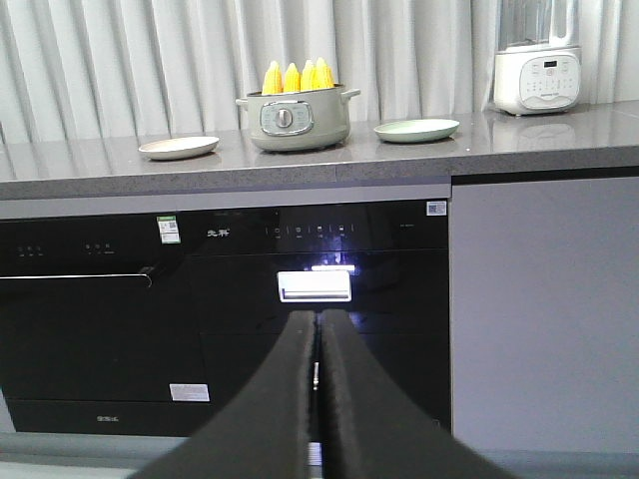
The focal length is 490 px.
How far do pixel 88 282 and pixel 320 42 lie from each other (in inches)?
37.43

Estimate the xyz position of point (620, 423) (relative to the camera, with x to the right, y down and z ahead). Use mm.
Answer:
(678, 450, 1123)

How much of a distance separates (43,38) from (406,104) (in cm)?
119.8

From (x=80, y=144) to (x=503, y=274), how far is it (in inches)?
53.22

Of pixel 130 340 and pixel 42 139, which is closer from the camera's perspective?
pixel 130 340

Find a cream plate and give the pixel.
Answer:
(178, 148)

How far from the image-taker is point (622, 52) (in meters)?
1.408

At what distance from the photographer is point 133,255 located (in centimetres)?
114.8

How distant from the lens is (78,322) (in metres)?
1.225

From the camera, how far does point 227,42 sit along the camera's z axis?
1589 mm

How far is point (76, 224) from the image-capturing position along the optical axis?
1140mm

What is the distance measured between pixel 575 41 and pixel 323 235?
0.840 meters

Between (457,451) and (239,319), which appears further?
(239,319)

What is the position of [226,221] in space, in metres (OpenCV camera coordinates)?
(-0.204, -0.006, 1.088)

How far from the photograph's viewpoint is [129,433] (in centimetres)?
133.4

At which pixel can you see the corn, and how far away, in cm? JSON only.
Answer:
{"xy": [298, 77], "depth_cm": 125.3}

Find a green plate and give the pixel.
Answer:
(416, 130)

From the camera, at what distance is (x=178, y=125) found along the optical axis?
66.51 inches

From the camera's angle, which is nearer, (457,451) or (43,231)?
(457,451)

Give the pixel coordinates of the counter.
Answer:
[519, 150]

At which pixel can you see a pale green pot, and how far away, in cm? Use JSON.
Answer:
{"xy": [297, 120], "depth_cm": 107.9}

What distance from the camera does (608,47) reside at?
1401 millimetres
